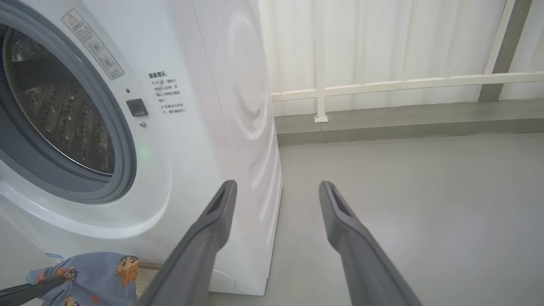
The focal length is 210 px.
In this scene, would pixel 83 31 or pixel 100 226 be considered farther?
pixel 100 226

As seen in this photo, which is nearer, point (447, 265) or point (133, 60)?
point (133, 60)

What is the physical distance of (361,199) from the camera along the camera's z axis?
72.4cm

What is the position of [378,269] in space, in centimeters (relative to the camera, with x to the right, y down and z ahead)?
(3.3, 3.1, 6.3)

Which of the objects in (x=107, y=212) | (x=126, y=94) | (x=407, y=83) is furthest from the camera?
(x=407, y=83)

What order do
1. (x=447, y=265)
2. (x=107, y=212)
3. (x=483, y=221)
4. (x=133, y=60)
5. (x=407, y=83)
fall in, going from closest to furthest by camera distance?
(x=133, y=60) → (x=107, y=212) → (x=447, y=265) → (x=483, y=221) → (x=407, y=83)

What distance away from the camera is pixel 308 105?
3.910 feet

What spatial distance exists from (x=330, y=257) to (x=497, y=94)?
4.329ft

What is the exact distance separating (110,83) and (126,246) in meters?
0.340

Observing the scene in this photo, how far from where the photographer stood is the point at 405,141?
3.265 ft

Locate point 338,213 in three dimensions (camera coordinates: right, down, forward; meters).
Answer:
(0.027, 0.018, 0.084)

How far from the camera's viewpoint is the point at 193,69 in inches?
8.90

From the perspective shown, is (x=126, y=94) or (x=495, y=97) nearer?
(x=126, y=94)

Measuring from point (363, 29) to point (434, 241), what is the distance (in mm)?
919

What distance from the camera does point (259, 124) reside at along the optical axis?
49.6cm

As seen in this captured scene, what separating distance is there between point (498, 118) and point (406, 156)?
50.0 centimetres

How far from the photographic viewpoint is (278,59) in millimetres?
1056

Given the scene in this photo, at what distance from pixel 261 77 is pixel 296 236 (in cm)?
45.9

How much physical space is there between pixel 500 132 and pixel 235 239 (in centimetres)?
129.3

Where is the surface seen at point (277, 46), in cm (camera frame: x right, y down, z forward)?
(3.3, -60.5, 102.5)

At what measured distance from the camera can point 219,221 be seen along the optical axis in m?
0.082

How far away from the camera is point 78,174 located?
1.428 feet

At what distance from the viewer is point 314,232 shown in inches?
25.26
